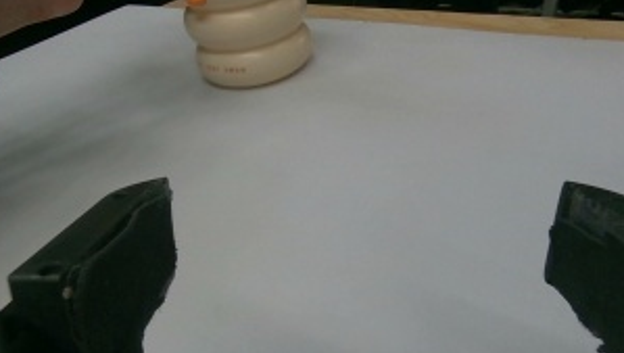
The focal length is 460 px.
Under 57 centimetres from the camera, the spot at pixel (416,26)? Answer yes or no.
yes
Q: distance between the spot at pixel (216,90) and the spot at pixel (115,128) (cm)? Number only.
9
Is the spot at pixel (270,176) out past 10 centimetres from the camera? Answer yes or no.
yes
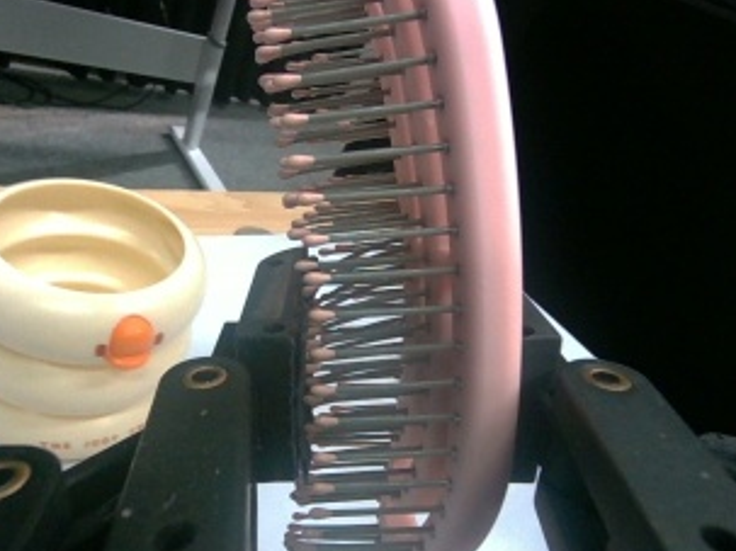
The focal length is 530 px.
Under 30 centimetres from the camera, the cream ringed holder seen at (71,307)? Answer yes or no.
yes
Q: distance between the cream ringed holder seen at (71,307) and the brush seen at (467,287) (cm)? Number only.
16
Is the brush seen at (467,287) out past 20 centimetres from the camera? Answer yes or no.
no
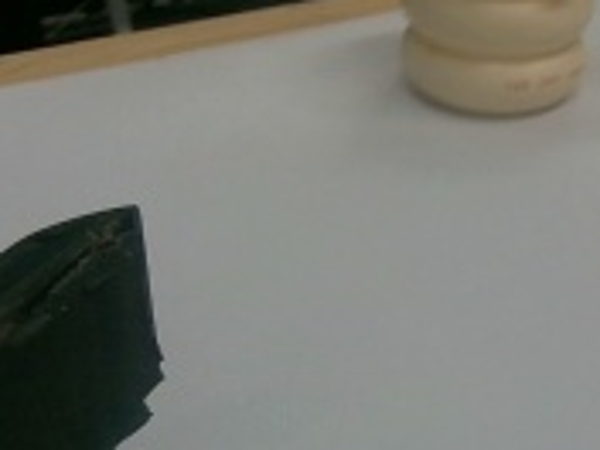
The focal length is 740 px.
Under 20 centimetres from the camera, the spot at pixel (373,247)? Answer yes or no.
no
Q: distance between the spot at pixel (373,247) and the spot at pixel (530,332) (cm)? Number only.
8
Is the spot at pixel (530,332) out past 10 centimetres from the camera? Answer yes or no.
yes
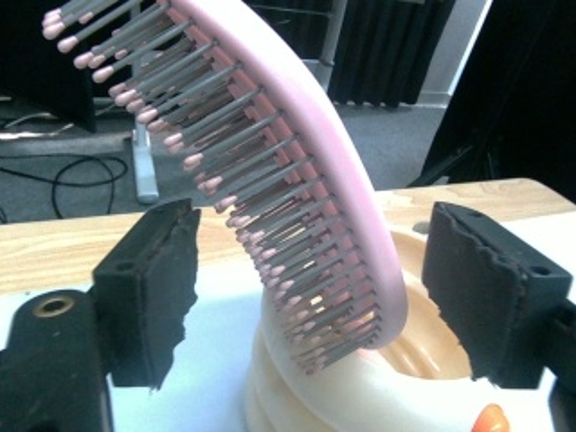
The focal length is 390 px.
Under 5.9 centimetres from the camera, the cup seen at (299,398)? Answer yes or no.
no
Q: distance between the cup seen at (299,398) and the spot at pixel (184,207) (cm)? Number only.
8
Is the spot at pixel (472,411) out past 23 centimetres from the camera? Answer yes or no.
no
